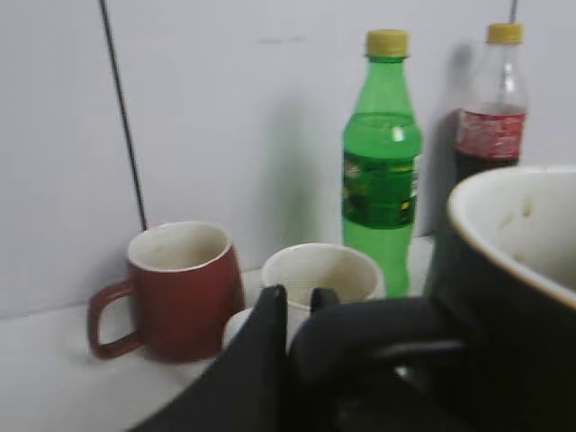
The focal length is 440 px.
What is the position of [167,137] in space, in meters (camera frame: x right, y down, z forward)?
(-0.104, -0.055, 0.385)

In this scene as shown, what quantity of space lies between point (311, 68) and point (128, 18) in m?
0.161

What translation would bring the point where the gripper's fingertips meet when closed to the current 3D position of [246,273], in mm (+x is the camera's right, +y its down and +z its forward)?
(-46, 40, 338)

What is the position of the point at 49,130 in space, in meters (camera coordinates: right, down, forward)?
(-0.186, -0.055, 0.349)

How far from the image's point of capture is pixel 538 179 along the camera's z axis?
10.5 cm

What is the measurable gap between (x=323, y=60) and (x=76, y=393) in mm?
336

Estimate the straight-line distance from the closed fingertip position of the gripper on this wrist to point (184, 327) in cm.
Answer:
22.2

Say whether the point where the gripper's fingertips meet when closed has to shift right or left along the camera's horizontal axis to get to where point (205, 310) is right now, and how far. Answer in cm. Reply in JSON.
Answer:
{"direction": "left", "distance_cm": 6.3}

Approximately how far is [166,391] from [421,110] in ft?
1.185

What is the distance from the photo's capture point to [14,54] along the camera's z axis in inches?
12.68

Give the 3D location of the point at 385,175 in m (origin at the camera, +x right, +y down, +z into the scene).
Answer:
(0.072, -0.019, 0.327)

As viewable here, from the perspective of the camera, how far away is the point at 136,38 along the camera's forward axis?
0.348 m

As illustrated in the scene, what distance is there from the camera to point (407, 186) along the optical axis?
334mm

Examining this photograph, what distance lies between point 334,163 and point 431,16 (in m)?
0.172

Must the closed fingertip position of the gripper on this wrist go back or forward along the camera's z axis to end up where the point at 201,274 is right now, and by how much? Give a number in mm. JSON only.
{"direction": "forward", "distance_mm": 193}

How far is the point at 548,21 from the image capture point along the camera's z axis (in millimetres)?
498

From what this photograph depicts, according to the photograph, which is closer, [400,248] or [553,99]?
[400,248]

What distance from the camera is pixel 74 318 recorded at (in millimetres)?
388

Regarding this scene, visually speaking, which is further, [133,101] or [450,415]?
[133,101]

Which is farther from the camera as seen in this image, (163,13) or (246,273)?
(246,273)

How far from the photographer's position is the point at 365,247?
352mm

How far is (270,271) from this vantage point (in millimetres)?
310

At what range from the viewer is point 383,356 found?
64mm

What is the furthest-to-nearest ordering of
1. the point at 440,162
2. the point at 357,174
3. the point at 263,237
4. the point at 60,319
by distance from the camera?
the point at 440,162, the point at 263,237, the point at 60,319, the point at 357,174

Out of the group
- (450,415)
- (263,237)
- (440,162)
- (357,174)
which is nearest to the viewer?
(450,415)

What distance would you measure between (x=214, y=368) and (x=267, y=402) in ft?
0.048

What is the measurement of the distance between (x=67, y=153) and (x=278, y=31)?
20.4 centimetres
